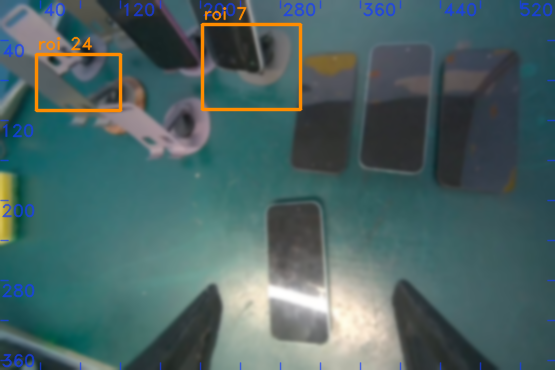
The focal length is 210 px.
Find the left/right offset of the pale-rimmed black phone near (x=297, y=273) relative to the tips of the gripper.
4 millimeters left
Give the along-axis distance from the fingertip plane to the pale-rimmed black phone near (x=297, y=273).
114 millimeters
